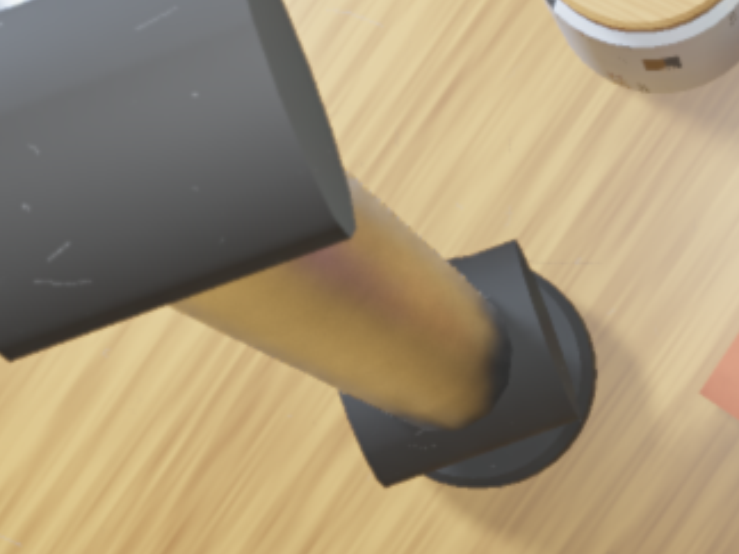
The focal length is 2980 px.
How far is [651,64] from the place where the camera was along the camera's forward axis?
107.3 centimetres

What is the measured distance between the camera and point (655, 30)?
1.02 m

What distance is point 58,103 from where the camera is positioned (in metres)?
0.57

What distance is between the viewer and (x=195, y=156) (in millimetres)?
566

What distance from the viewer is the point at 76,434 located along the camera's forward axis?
118.2 centimetres
